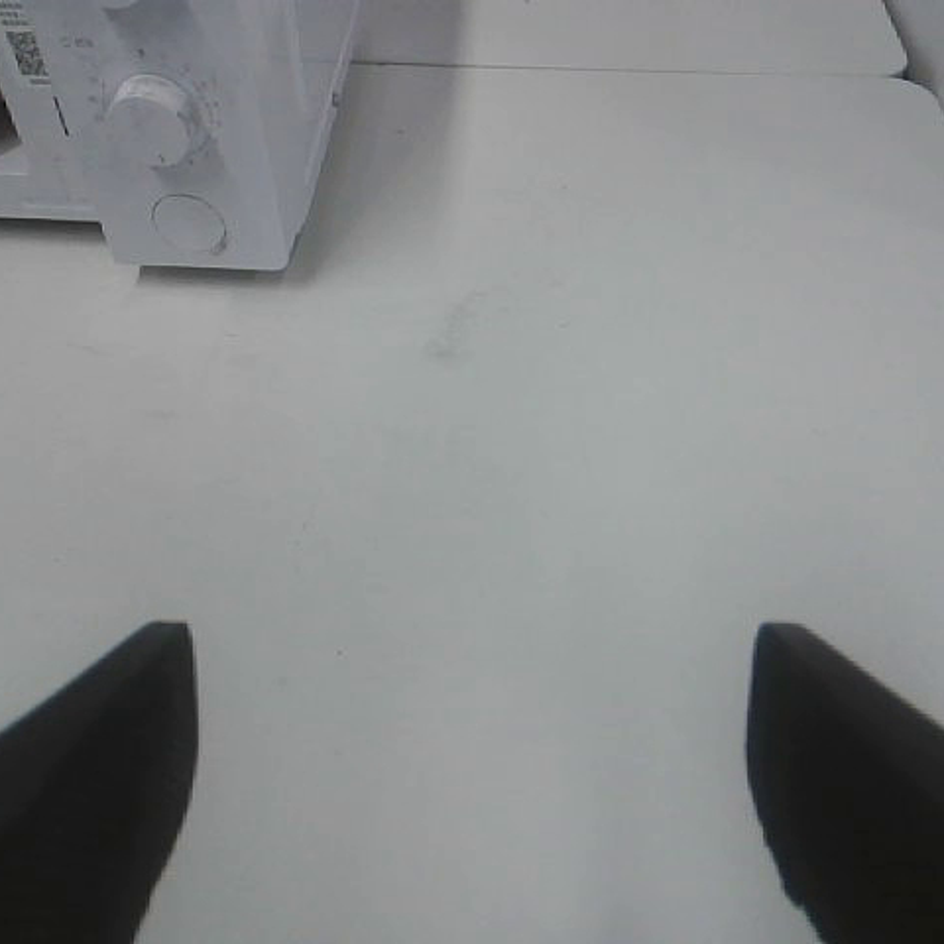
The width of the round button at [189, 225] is 0.037 m.
